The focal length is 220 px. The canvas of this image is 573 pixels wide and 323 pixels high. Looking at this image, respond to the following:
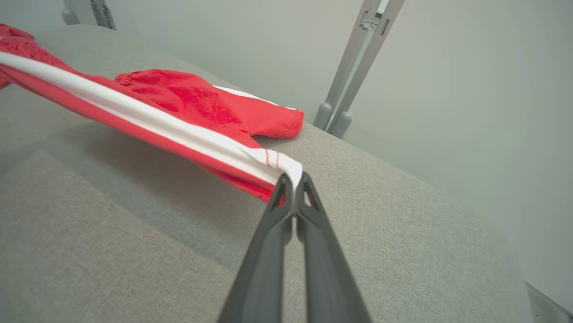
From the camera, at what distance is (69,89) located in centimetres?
14.3

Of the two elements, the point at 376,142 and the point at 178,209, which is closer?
the point at 178,209

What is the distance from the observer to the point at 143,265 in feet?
0.729

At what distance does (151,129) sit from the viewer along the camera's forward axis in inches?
5.44

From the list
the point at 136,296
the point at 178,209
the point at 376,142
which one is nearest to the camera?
the point at 136,296

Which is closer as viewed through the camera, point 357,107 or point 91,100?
point 91,100

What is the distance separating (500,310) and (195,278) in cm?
39.0

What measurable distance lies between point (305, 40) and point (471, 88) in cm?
42.5

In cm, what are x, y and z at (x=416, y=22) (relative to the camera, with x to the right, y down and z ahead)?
(28.5, -30.4, 47.3)

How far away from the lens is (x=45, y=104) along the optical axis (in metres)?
0.317

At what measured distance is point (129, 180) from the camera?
10.69 inches

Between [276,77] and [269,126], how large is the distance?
445 millimetres

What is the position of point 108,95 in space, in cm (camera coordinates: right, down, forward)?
(-11.2, -4.1, 13.5)

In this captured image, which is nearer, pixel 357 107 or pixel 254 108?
pixel 254 108

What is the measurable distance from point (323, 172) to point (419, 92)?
15.79 inches

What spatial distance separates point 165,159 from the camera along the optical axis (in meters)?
0.299

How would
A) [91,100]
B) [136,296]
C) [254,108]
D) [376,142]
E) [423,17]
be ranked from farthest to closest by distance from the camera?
[376,142] > [423,17] > [254,108] > [136,296] > [91,100]

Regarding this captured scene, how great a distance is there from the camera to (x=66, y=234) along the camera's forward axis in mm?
224

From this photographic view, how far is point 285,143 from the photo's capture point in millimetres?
375

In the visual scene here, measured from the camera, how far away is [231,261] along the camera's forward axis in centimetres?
24.1

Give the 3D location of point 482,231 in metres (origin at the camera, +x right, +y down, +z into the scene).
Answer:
(0.328, 0.117, 0.358)

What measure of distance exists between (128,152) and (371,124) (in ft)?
2.036

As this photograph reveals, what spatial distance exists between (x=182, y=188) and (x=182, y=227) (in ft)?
0.169
